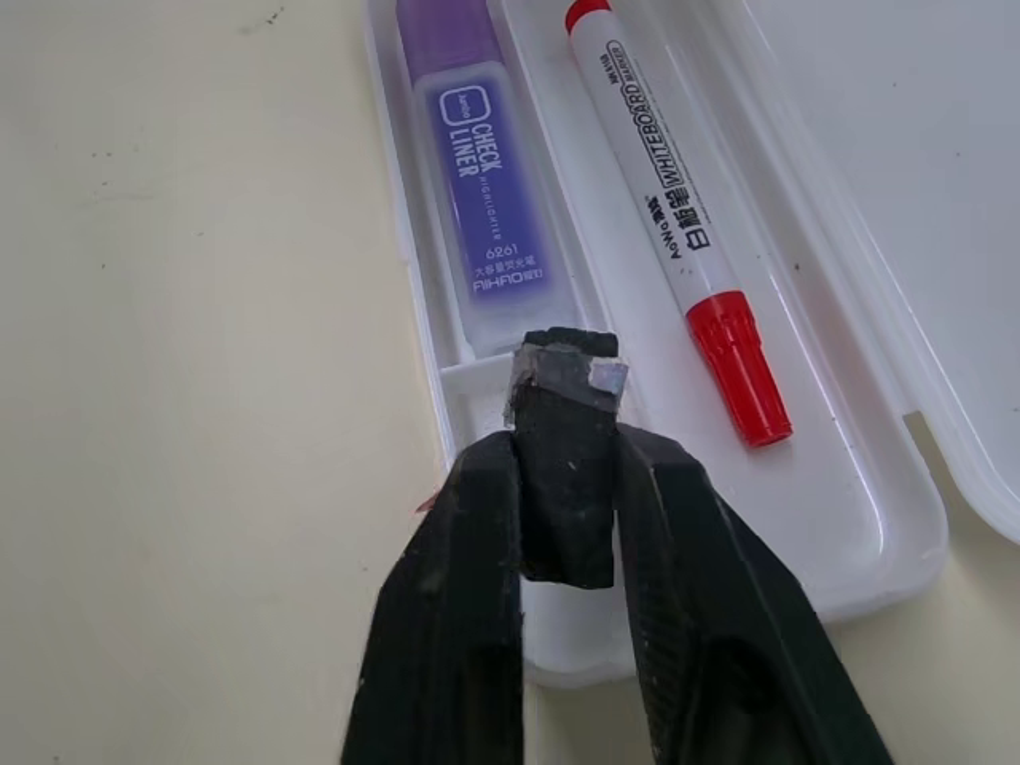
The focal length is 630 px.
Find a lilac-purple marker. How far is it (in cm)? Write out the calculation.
Location: (512, 286)
Endpoints: (433, 180), (529, 156)
Span in the image = sqrt((529 - 433)^2 + (180 - 156)^2) = 99 px
Physical span: about 2.4 cm
Distance from the camera = focal length * physical span / span in the image = 630 * 2.4 / 99 = 15.3 cm
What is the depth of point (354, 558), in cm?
13.8
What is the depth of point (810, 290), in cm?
14.3
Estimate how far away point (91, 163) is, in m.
0.183
